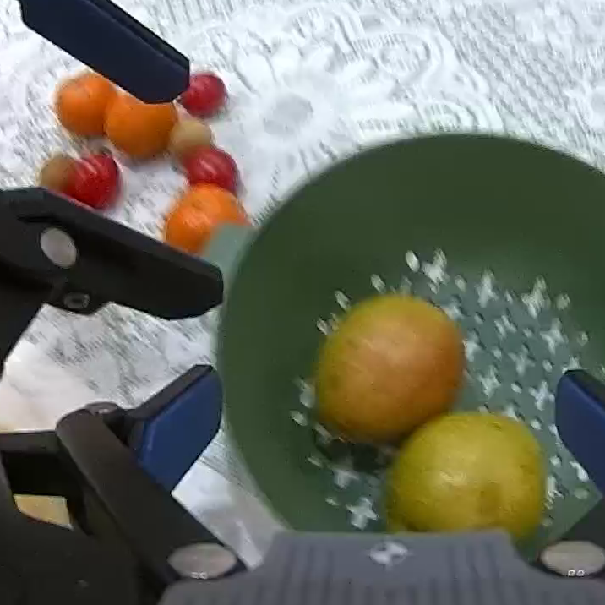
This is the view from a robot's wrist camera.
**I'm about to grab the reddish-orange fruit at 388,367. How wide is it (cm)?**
5.9 cm

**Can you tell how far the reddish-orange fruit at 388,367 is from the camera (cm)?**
24.0 cm

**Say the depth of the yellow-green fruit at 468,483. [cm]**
21.4 cm

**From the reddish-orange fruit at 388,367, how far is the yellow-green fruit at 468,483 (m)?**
0.055 m

